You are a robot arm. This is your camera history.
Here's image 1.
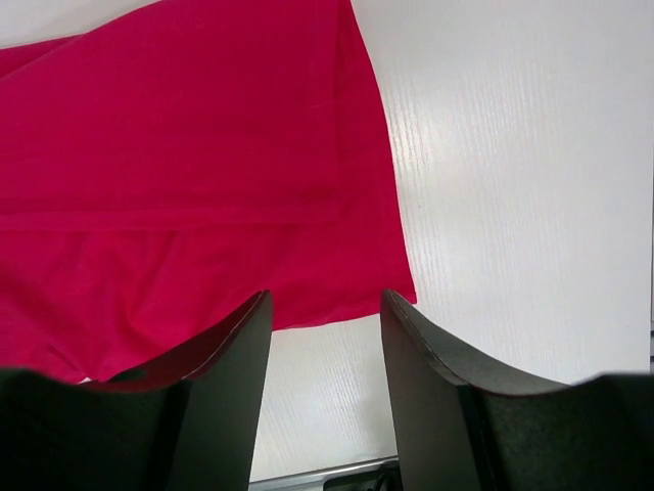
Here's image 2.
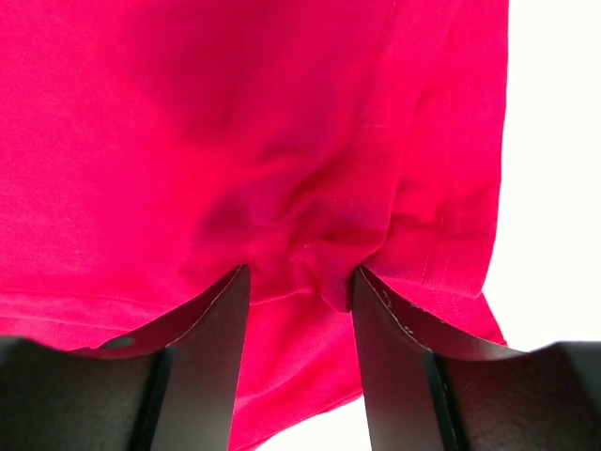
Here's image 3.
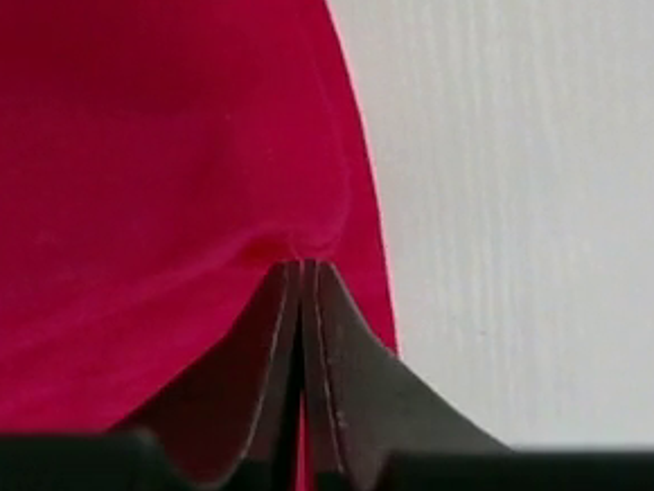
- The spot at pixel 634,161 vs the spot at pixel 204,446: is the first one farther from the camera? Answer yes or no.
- yes
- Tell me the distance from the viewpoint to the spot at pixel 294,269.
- 14.4 cm
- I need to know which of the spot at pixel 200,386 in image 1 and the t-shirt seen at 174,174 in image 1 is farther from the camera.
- the t-shirt seen at 174,174 in image 1
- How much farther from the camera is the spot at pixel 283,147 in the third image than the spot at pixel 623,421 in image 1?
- 17.1 cm
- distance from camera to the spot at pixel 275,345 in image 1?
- 37.6 cm
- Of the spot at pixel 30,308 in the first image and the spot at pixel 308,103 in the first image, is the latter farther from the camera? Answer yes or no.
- no
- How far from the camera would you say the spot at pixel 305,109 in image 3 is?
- 20.0 cm
